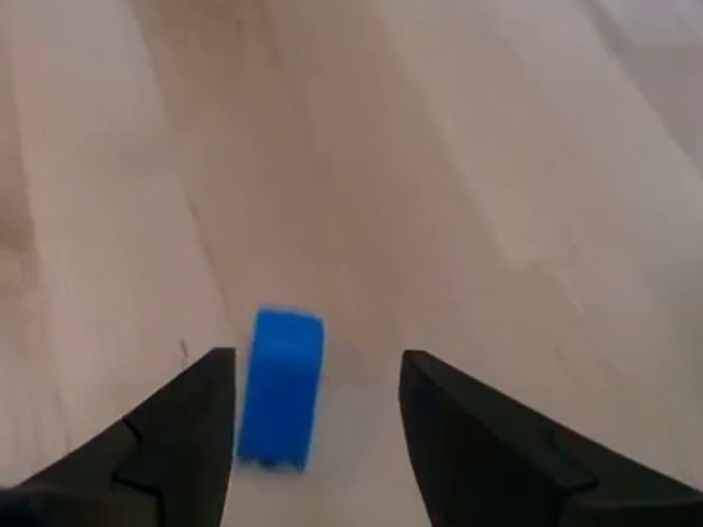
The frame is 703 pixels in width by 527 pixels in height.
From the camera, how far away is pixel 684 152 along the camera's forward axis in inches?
9.25

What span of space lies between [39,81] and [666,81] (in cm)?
24.1

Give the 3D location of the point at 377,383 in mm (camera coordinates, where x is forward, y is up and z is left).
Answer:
(160, -33, -7)

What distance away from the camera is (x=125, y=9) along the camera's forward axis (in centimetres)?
20.1

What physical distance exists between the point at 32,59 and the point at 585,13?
224mm

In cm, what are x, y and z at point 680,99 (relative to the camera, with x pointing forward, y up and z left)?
(24.9, 6.5, -13.0)

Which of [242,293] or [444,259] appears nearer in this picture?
[242,293]

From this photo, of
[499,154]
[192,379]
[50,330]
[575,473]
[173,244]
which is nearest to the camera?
[575,473]

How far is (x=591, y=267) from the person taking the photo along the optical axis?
0.650 feet

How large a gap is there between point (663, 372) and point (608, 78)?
122 mm

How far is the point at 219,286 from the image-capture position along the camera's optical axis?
161 millimetres

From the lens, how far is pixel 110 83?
0.184 m

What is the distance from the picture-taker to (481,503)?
0.252 ft

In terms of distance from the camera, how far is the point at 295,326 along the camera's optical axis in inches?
5.46

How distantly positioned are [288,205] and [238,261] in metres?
0.026

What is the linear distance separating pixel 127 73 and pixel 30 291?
0.278 ft

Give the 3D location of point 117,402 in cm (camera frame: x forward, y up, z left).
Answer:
(13.9, -3.6, 6.0)

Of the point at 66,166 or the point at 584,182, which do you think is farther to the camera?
the point at 584,182

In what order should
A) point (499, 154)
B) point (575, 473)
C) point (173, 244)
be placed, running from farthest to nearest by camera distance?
point (499, 154) > point (173, 244) > point (575, 473)

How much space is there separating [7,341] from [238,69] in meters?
0.119

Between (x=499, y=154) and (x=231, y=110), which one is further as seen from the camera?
(x=499, y=154)

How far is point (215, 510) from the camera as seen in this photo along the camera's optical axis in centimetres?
8.4

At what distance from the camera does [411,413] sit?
102 mm
